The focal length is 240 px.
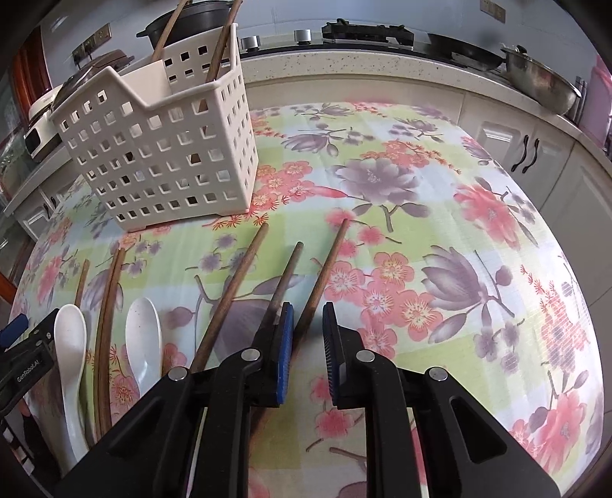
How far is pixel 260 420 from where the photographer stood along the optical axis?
99 mm

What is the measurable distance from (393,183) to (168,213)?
0.662 feet

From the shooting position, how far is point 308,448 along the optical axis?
0.293 ft

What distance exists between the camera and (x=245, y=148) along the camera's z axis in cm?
17.4

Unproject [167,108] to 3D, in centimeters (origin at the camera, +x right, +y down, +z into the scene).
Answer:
(-8.4, -8.6, 10.3)

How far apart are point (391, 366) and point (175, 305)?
0.460 ft

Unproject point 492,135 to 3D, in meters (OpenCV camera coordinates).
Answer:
(0.445, -0.285, 0.384)

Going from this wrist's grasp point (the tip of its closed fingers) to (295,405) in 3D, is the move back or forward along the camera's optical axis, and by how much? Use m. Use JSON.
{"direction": "back", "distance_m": 0.025}

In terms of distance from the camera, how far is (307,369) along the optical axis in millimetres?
115

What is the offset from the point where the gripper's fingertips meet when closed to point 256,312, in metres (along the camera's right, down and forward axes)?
(-0.032, -0.001, 0.008)

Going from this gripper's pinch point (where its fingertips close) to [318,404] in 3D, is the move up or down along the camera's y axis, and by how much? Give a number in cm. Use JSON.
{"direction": "down", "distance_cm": 4.1}

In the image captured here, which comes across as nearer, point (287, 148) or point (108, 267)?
point (108, 267)

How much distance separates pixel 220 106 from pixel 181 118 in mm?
26

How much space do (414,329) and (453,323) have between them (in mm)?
28

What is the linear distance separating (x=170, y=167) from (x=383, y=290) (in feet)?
0.55

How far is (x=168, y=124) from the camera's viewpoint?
0.11m

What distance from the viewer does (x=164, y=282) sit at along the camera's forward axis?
0.15m

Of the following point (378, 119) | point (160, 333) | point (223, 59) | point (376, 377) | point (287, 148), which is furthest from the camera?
point (378, 119)

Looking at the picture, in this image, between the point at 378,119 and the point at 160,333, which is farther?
the point at 378,119

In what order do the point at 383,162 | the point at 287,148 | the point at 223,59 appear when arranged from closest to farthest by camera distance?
the point at 223,59 < the point at 383,162 < the point at 287,148

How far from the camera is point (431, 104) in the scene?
13.32 inches

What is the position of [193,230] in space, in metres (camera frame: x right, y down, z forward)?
(-0.096, -0.019, 0.182)

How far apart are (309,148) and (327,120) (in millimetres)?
91

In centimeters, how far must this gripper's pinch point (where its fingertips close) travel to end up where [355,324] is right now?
2.7

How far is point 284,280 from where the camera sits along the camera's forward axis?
0.15 metres

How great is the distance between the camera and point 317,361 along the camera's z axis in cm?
11.8

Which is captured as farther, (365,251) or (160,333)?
(365,251)
